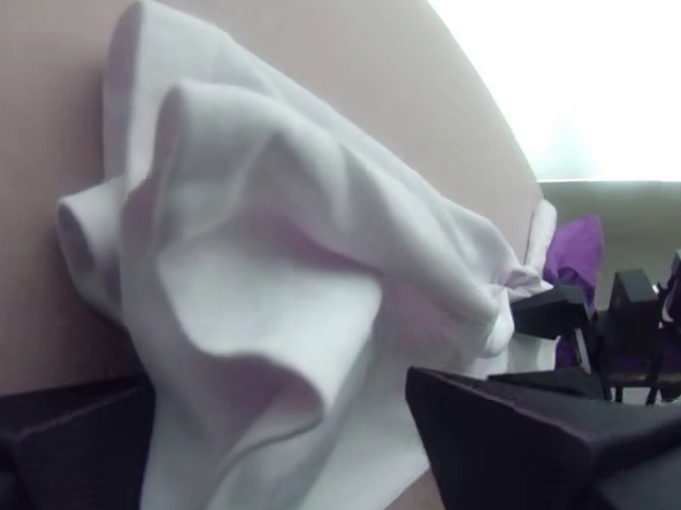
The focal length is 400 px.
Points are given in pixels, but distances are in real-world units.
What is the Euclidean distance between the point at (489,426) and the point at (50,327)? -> 9.7 cm
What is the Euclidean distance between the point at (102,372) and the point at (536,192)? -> 77.3 cm
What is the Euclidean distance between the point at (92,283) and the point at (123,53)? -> 5.6 cm
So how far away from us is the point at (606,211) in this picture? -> 147.4 cm
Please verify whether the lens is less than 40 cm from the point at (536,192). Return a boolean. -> False
